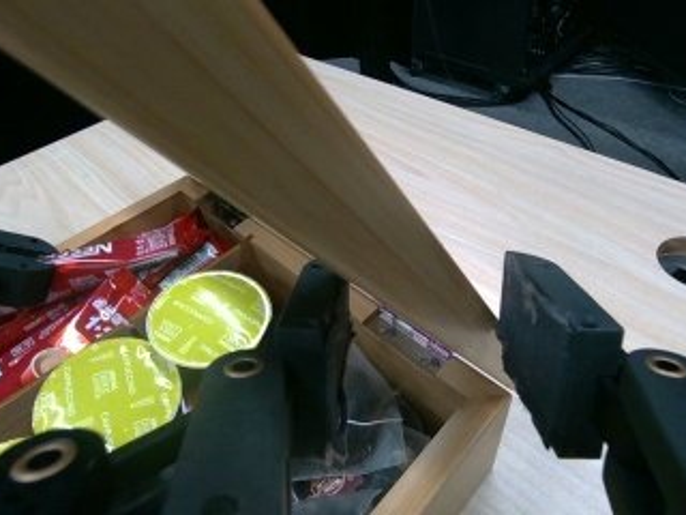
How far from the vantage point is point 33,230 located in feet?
1.323

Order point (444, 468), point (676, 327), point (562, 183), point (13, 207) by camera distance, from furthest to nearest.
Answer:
1. point (13, 207)
2. point (562, 183)
3. point (676, 327)
4. point (444, 468)

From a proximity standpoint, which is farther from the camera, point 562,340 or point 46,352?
point 46,352

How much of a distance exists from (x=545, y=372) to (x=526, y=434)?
0.179m

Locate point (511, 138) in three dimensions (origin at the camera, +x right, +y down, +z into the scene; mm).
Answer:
(156, -110, 419)

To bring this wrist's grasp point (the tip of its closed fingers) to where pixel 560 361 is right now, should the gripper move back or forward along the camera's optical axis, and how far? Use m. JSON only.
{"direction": "back", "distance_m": 0.041}

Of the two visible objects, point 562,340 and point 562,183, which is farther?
point 562,183

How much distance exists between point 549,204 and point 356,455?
25.8cm

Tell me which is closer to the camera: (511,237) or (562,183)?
(511,237)

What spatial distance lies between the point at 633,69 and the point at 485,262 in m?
1.935

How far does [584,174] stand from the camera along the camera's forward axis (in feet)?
1.215

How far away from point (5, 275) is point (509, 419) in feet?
0.799

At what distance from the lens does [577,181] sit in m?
0.365

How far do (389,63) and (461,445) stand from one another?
172.5 cm

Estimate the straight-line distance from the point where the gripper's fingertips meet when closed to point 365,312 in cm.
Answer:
9.4

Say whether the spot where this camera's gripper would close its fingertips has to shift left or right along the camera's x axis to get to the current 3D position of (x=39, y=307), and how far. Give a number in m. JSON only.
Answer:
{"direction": "left", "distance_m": 0.161}

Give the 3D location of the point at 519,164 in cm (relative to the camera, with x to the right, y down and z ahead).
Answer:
(15.3, -8.1, 38.9)

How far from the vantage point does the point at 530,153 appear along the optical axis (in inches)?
15.73

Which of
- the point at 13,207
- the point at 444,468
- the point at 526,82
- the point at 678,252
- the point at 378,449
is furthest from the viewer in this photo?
the point at 526,82

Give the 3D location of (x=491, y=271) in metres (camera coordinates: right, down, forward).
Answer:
(0.101, 0.009, 0.309)

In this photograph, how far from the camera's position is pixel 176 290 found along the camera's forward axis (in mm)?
223

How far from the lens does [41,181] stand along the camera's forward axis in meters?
0.457

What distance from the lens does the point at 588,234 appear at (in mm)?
322

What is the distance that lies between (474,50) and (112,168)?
1455 mm

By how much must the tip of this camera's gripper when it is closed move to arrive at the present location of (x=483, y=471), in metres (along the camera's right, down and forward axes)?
(0.043, 0.088, 0.090)

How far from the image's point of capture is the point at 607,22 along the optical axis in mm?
1702

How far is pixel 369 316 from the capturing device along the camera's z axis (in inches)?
7.93
